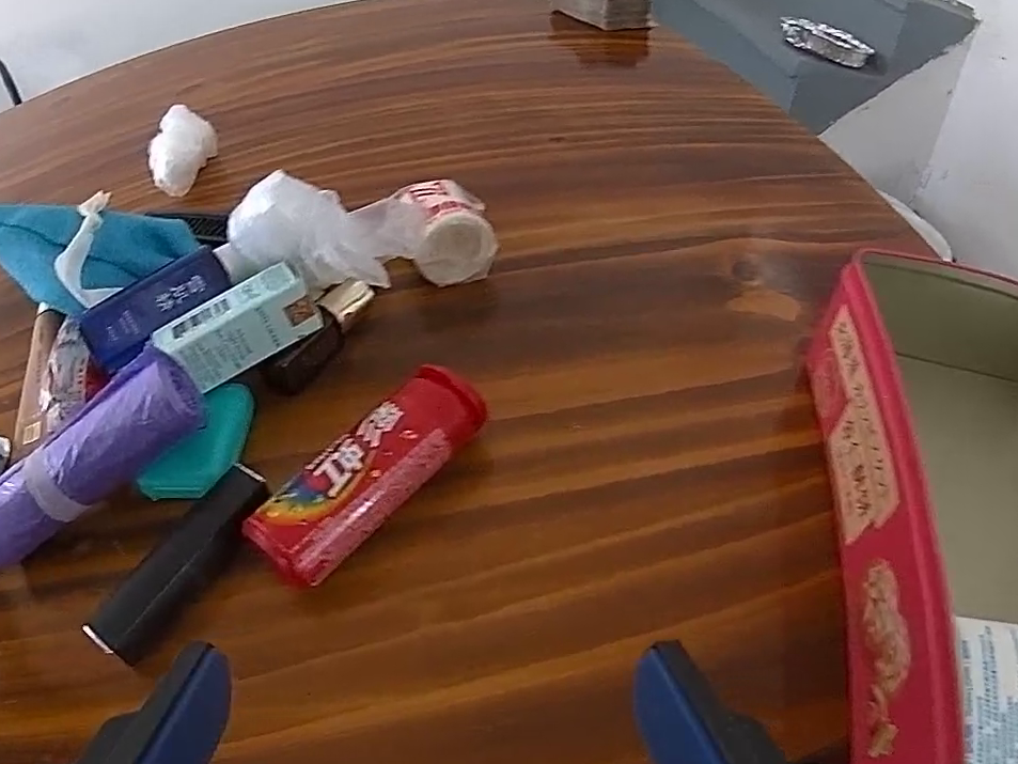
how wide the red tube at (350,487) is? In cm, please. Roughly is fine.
Maybe 3 centimeters.
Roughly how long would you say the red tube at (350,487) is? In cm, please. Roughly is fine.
Best guess, 9 centimeters.
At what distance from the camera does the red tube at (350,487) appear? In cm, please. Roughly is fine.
It's about 21 centimeters away.
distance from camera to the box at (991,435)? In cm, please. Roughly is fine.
I'd say 22 centimeters.
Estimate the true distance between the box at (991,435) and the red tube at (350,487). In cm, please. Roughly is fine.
I'd say 28 centimeters.
